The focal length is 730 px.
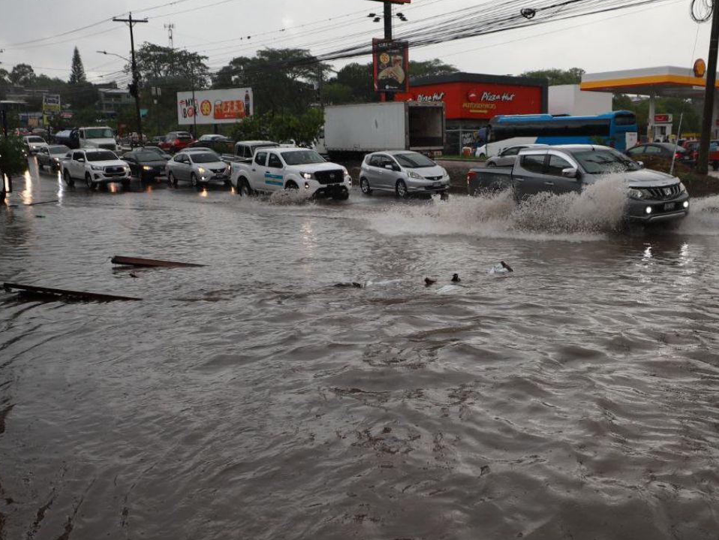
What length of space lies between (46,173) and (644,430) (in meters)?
48.2

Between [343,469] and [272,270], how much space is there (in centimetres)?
773

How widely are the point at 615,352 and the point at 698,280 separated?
13.4 feet

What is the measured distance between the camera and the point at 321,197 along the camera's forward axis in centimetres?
2567

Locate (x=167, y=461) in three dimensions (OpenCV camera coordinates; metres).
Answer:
(-1.24, 1.24, 4.76)

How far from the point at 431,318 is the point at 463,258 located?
4338 millimetres

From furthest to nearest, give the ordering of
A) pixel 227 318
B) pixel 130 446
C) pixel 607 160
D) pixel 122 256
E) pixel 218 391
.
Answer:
pixel 607 160, pixel 122 256, pixel 227 318, pixel 218 391, pixel 130 446

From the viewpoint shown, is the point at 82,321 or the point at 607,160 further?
the point at 607,160

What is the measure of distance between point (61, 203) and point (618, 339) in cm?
2378

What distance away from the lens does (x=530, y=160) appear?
637 inches

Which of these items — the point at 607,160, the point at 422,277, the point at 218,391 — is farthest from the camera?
the point at 607,160

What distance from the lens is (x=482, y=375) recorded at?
6.16 m

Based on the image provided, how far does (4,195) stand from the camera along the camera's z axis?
87.4ft

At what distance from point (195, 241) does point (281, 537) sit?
1283 cm

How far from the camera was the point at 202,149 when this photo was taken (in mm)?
36064

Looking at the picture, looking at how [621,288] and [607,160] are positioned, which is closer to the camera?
[621,288]

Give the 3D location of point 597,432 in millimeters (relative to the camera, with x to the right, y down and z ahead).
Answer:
(1619, 1101, 4857)

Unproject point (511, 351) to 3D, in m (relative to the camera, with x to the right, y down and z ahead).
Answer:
(1.44, 0.77, 6.84)

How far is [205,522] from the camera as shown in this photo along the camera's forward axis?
13.0ft

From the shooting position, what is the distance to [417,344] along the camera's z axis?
23.6 ft

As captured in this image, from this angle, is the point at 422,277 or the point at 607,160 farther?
the point at 607,160

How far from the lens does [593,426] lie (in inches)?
195

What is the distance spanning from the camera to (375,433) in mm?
5037
